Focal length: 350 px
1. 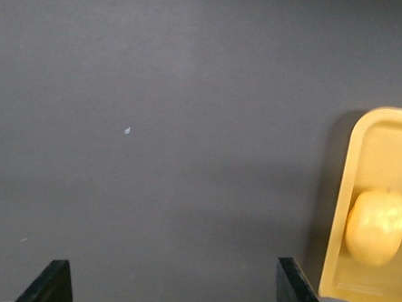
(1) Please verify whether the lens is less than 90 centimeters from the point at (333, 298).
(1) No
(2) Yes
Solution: 2
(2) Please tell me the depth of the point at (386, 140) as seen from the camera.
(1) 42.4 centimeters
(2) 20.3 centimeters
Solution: 1
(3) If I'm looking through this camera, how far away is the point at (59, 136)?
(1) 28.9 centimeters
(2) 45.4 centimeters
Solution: 2
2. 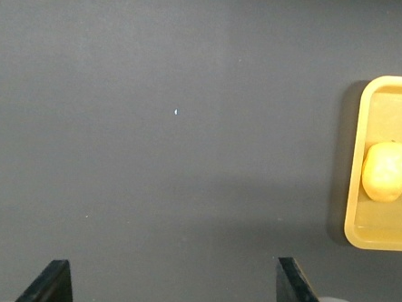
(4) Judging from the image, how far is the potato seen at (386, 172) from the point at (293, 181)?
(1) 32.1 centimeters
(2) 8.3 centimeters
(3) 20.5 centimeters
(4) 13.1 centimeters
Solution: 4
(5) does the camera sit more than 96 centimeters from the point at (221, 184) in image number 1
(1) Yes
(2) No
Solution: 2
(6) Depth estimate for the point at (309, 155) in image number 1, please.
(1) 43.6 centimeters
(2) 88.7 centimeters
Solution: 1
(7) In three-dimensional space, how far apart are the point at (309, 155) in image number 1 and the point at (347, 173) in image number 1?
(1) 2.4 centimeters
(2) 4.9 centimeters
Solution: 2
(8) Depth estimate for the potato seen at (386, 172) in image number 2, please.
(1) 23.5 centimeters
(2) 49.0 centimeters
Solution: 2
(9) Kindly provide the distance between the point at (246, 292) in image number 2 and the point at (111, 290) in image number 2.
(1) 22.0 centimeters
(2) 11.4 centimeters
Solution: 1
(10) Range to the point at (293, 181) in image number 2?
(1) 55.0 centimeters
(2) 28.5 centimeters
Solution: 1
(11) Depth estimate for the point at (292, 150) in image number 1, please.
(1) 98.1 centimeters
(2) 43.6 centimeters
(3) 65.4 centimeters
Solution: 2
